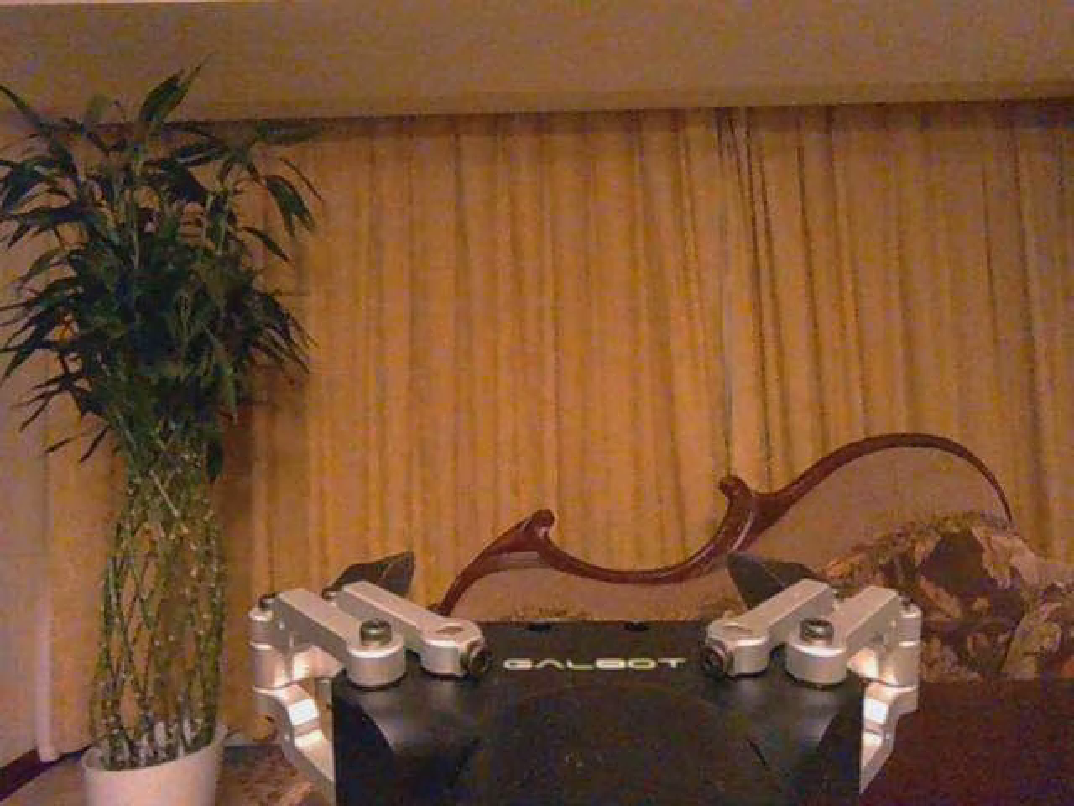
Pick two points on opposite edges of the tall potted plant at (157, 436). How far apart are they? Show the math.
Real size ~ 171.1 cm
Edges: (157, 86), (157, 764)
Size in the image = 764 - 86 = 678 px
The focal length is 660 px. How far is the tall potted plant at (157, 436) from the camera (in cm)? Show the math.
Distance from the camera = focal length * real size / size in the image = 660 * 171.1 / 678 = 166.6 cm
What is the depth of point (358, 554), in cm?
236.9
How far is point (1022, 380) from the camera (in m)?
2.46
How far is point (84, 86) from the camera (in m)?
2.09
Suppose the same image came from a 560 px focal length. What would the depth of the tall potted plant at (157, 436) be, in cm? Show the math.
Distance from the camera = focal length * real size / size in the image = 560 * 171.1 / 678 = 141.3 cm
